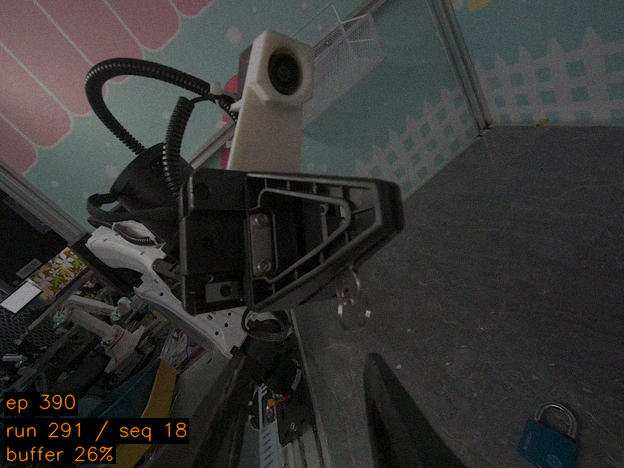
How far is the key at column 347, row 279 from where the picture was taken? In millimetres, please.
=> Roughly 98 mm
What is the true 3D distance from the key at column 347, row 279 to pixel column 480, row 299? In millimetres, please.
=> Roughly 410 mm
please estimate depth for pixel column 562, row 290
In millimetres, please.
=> Roughly 357 mm
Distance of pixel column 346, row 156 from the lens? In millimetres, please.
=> Roughly 724 mm
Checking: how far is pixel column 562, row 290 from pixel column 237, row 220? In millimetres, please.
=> Roughly 439 mm
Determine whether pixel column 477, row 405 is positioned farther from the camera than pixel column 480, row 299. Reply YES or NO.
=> NO
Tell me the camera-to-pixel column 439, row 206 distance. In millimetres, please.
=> Roughly 620 mm
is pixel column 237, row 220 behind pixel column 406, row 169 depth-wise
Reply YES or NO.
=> NO
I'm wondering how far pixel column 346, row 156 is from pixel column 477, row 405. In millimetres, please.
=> Roughly 569 mm
